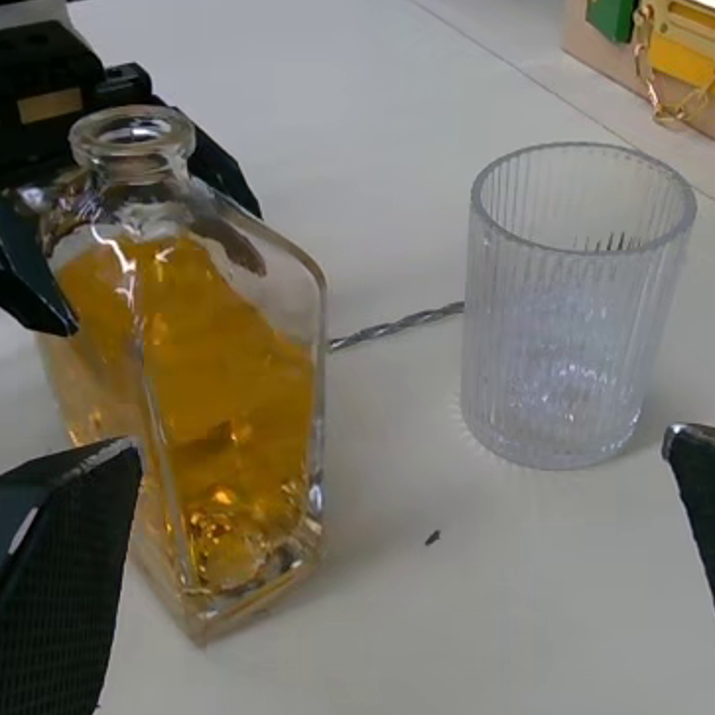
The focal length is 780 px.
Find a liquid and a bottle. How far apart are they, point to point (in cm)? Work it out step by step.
Liquid: pixel (225, 432), depth ≈ 19.6 cm
Bottle: pixel (195, 353), depth ≈ 18.0 cm
Offset in the image plane ≈ 2.0 cm
Depth offset = 19.6 - 18.0 = 1.6 cm
Distance = sqrt(offset in the image plane^2 + depth offset^2) = sqrt(2.0^2 + 1.6^2) = 2.6 cm
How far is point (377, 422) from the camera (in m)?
0.301
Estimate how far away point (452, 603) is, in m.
0.243
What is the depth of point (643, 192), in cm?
25.8
